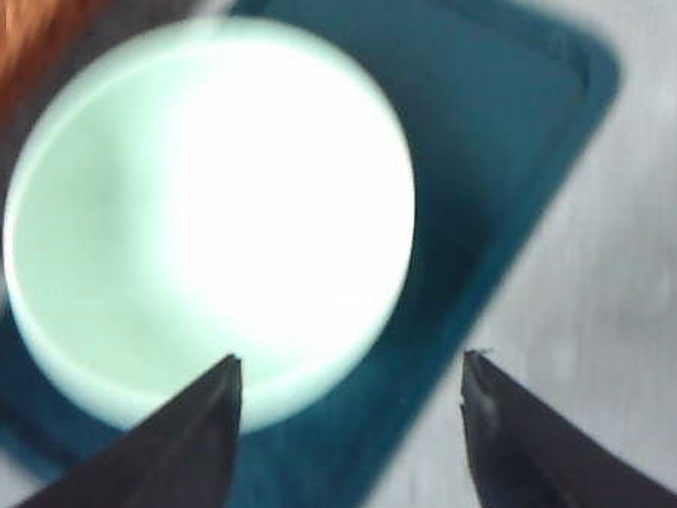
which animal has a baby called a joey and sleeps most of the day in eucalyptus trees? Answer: The koala
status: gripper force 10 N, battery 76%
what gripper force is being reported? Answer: The reported gripper force is 10 N.
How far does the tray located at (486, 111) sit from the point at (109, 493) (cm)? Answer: Roughly 23 centimetres.
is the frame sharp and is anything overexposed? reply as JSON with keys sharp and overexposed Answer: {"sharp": false, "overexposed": true}
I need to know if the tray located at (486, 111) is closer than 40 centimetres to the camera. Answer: Yes.
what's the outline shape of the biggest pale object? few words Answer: Round, slightly oval
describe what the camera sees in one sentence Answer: A blurry close-up of a pale greenish-white round dish on a dark teal tray over a grey surface, with two dark gripper fingers at the bottom and something reddish-brown in the top left corner.
